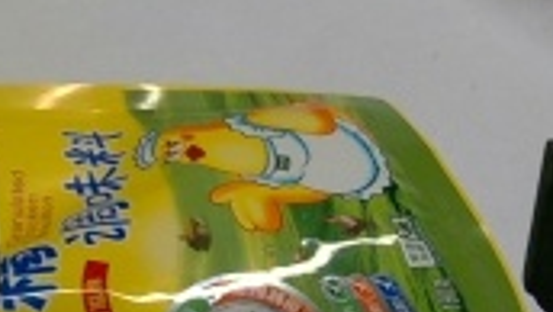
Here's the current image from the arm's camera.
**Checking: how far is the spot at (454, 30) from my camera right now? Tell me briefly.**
Roughly 32 cm from the viewpoint.

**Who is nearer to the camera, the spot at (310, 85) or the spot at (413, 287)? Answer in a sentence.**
The nearer one is the spot at (413, 287).

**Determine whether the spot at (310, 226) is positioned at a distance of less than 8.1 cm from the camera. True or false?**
False

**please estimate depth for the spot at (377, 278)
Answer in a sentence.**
The camera is 19 cm from the spot at (377, 278).

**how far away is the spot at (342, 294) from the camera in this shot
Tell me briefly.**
Approximately 18 cm.

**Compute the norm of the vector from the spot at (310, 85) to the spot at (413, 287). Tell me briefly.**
Approximately 11 cm.

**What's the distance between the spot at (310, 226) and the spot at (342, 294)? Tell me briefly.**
Around 2 cm.

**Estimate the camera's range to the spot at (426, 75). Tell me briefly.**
Looks like 29 cm.

